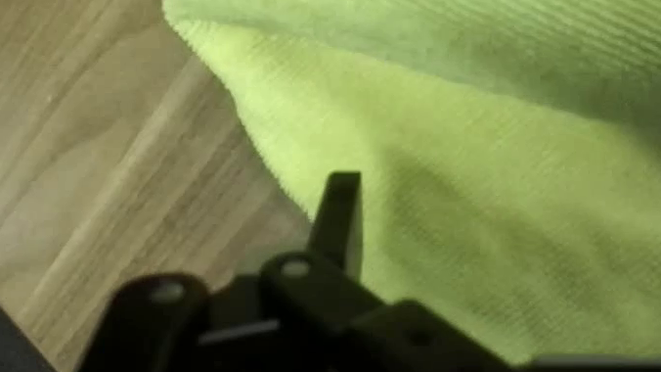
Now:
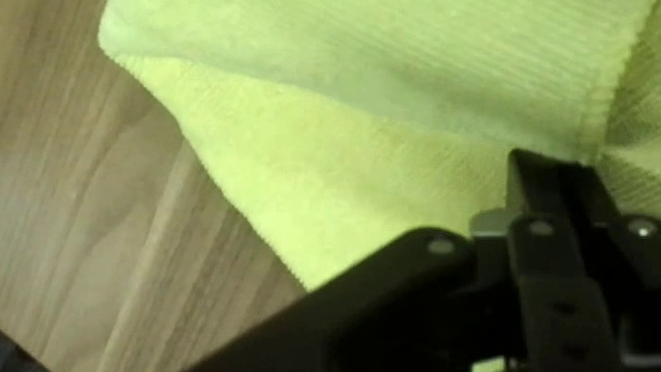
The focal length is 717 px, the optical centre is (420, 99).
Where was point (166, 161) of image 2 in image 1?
[165, 79]
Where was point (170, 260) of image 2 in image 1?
[145, 185]
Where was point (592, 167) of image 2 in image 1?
moved
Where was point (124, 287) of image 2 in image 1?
[86, 205]
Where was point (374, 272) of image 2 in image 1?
on the gripper
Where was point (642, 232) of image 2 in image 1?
on the gripper
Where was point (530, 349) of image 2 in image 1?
on the gripper
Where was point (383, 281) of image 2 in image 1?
on the gripper
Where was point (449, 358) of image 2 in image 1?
on the gripper
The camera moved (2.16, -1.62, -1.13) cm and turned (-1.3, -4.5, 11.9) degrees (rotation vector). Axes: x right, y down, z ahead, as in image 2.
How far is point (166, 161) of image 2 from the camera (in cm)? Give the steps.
Same point in image 1: (165, 79)
Lens distortion: small
With the camera's turn undone = (165, 79) rotated by (1.3, 4.5, -11.9) degrees = (226, 110)
Parallax in x = 226 - 166 = 60 px
Pixels from centre = 226 - 420 = -194 px
Depth = (focal length · move right - pixels from centre · move ahead) / parallax = (717 · 2.16 - (-194) · (-1.13)) / 60 = (1548.72 - 219.22) / 60 = 1329.5 / 60 = 22.2 cm
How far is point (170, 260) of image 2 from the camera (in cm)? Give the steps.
Same point in image 1: (145, 185)
Lens distortion: small
With the camera's turn undone = (145, 185) rotated by (1.3, 4.5, -11.9) degrees = (229, 214)
Parallax in x = 229 - 170 = 59 px
Pixels from centre = 229 - 420 = -191 px
Depth = (focal length · move right - pixels from centre · move ahead) / parallax = (717 · 2.16 - (-191) · (-1.13)) / 59 = (1548.72 - 215.83) / 59 = 1332.89 / 59 = 22.6 cm
